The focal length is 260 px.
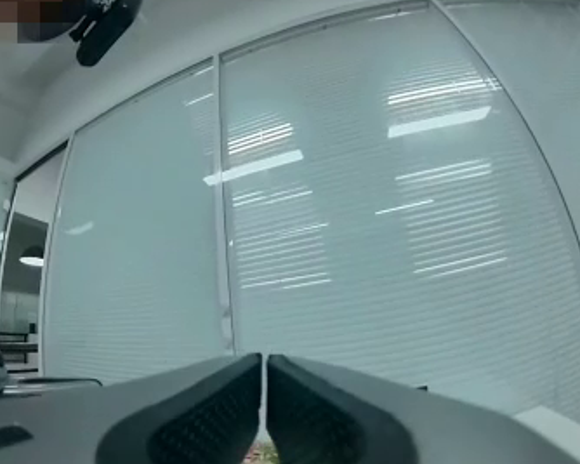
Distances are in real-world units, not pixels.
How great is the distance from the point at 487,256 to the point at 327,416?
786mm

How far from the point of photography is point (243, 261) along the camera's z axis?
0.820m

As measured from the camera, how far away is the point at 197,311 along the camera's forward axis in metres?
0.804

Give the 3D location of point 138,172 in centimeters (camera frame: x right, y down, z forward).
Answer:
(-68.6, -26.8, 105.2)

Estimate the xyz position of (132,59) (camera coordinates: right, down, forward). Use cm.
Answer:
(-104.8, -117.1, 138.5)

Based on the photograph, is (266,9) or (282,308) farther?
(266,9)

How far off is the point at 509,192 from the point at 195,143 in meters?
1.137

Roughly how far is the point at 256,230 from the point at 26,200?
212.6 centimetres

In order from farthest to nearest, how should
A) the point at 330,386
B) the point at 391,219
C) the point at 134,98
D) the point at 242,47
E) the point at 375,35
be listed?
the point at 134,98
the point at 242,47
the point at 375,35
the point at 391,219
the point at 330,386

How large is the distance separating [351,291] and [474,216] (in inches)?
16.50

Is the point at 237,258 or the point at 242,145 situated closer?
the point at 237,258

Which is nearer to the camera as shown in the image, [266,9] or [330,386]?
[330,386]

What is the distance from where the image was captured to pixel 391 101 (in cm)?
84.1

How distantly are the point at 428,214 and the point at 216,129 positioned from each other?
2.761 feet

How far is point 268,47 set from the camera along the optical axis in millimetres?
1079

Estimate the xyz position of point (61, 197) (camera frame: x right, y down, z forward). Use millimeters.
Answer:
(-1315, -196, 1185)

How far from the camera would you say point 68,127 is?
138.3cm

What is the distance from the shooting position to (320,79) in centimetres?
94.6

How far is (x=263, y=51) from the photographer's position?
42.56 inches

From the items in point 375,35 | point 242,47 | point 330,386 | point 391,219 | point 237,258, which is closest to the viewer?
point 330,386

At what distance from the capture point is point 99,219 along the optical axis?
103.9 cm

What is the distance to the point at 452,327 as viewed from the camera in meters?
0.624

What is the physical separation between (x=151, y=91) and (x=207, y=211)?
2.934 feet
